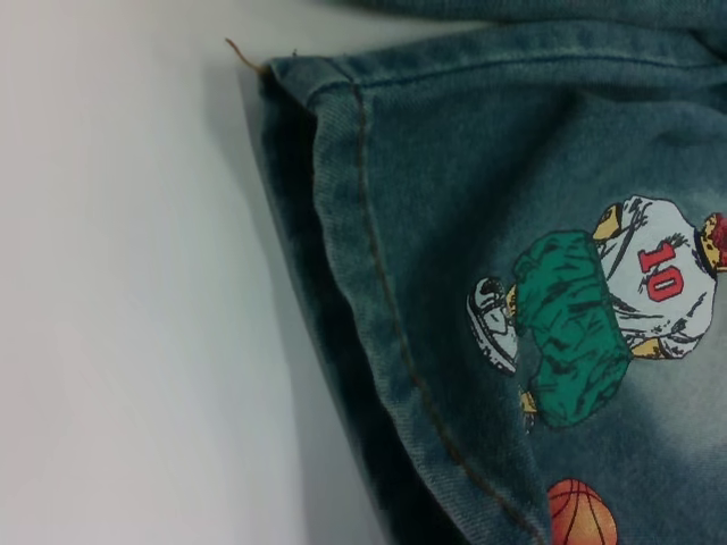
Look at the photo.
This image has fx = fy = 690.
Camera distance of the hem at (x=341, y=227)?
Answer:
17.9cm
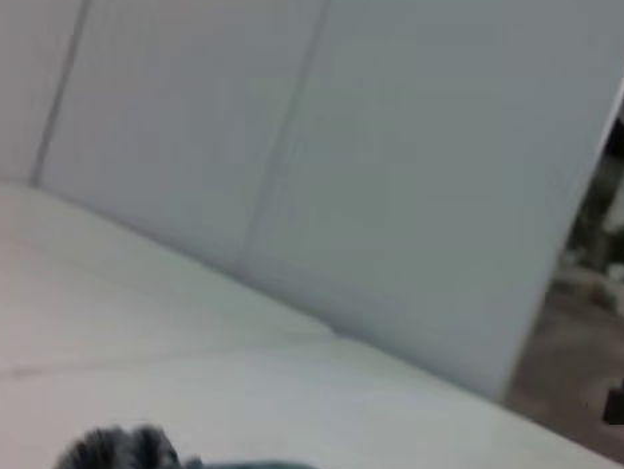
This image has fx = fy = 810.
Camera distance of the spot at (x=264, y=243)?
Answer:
104.8cm
